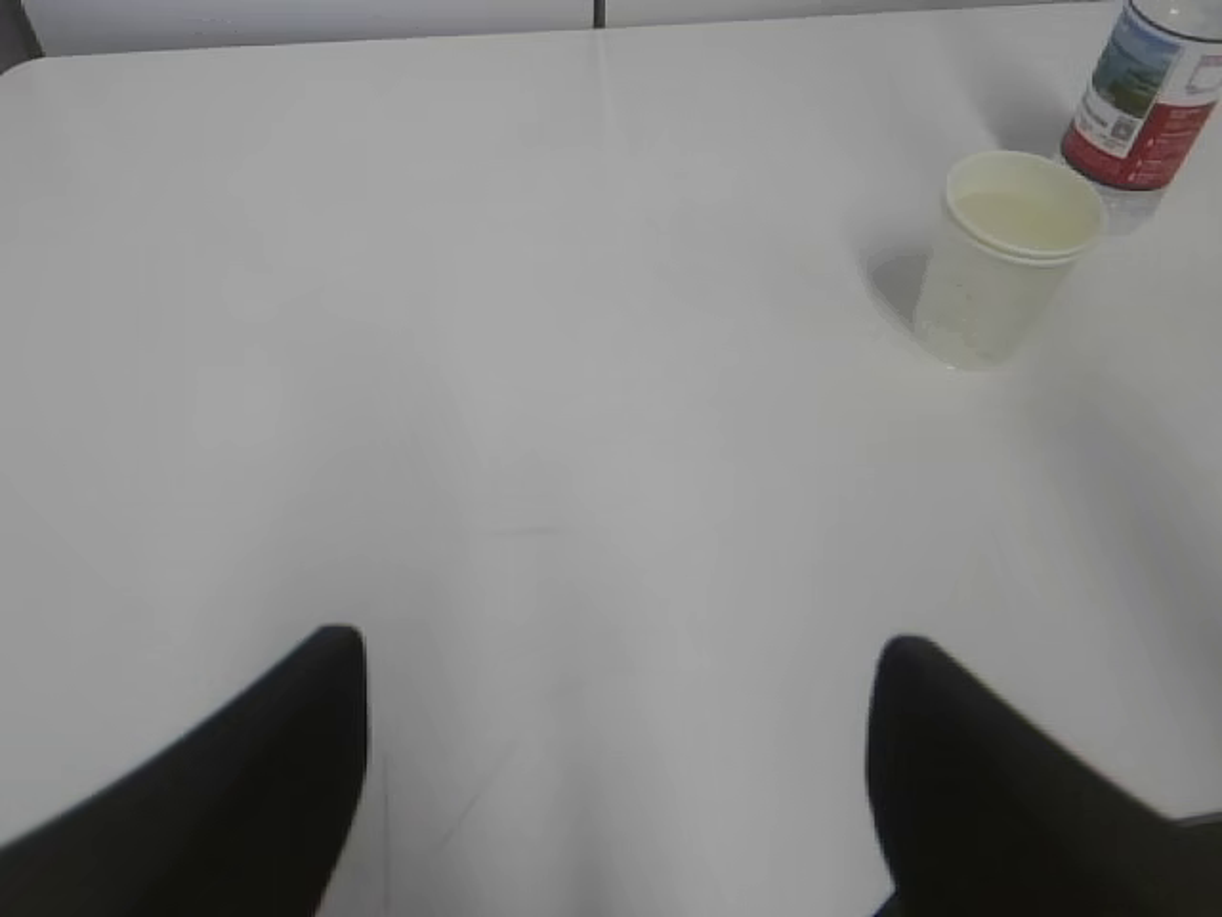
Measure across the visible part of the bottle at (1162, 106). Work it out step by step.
True size ≈ 5.8 cm
Edge pixels: (1092, 74), (1204, 125)
Size in the image = √((1204 − 1092)² + (125 − 74)²) = 123 px
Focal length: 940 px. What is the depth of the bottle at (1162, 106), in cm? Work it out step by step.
Depth = focal length × true size / size in the image = 940 × 5.8 / 123 = 44.3 cm
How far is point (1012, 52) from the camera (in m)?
0.669
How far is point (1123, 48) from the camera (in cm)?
44.9
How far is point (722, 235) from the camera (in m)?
0.530
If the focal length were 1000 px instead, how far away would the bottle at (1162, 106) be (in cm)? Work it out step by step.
Depth = focal length × true size / size in the image = 1000 × 5.8 / 123 = 47.2 cm
